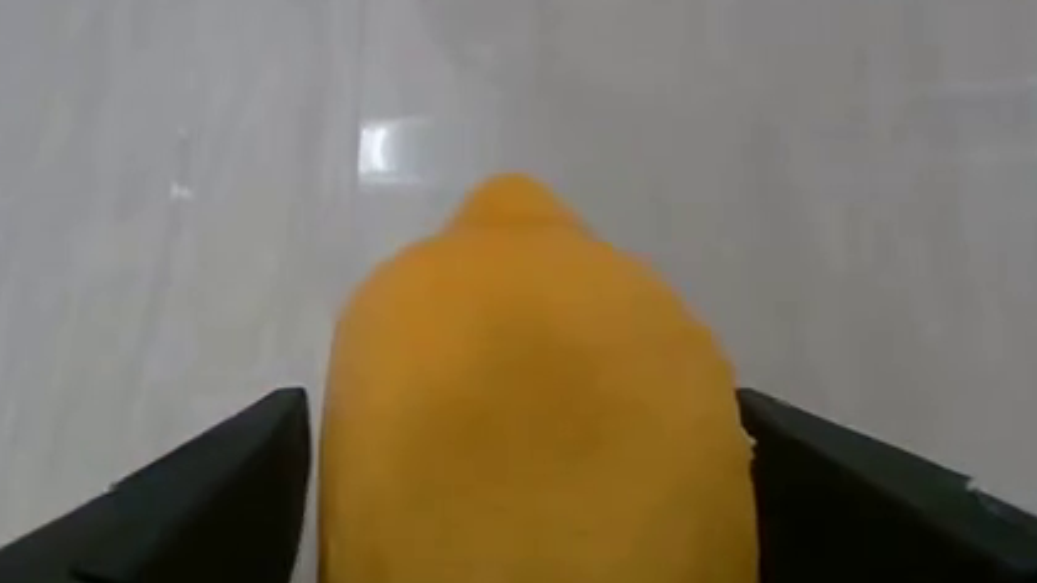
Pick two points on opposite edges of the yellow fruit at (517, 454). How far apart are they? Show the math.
Actual size ≈ 4.4 cm
Edge pixels: (322, 454), (751, 454)
Size in the image = 751 - 322 = 429 px
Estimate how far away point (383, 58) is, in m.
0.147
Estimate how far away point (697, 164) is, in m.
0.135
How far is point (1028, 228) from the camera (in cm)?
12.6
